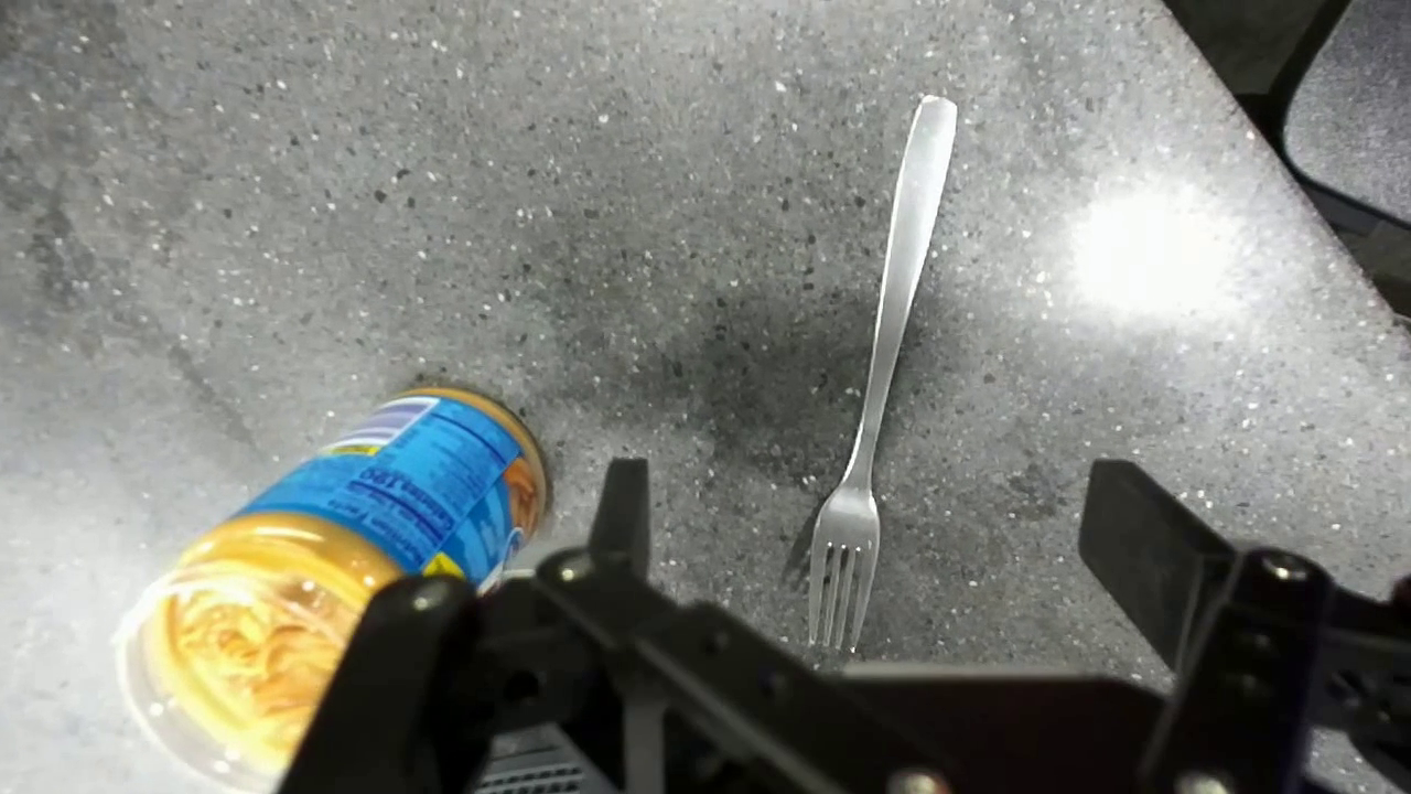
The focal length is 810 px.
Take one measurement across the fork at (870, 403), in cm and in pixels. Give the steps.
True span ≈ 20.5 cm
Edge pixels: (826, 647), (927, 96)
Span in pixels = √((927 − 826)² + (647 − 96)²) = 560 px
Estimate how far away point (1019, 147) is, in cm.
24.9
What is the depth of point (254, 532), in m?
0.209
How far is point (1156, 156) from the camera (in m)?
0.245
